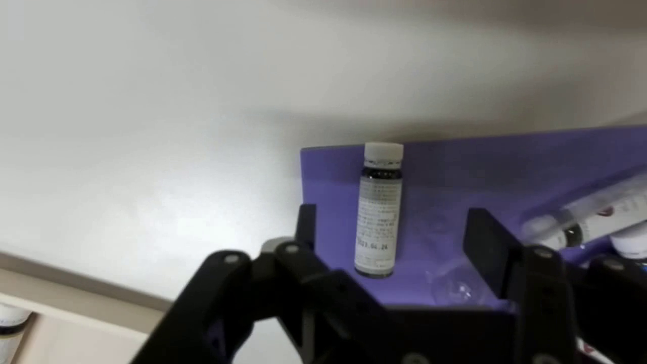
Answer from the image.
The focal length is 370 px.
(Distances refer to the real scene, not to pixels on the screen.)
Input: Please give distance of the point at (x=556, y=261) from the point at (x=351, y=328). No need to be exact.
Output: 8cm.
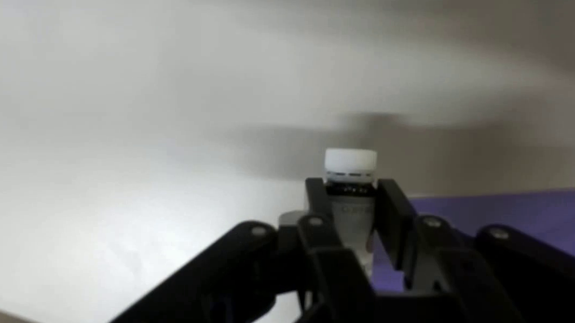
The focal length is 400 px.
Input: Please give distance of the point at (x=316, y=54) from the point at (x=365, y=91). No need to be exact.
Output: 4cm.
